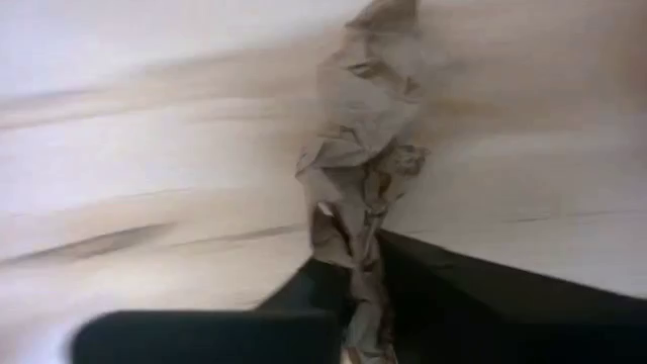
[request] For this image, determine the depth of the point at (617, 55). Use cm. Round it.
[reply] 10
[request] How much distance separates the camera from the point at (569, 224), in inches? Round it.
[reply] 5
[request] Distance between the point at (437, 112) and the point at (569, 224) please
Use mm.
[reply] 63
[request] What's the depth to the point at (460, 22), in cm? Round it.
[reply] 11
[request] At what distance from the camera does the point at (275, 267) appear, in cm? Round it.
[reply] 14
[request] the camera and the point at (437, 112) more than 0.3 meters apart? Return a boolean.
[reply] false
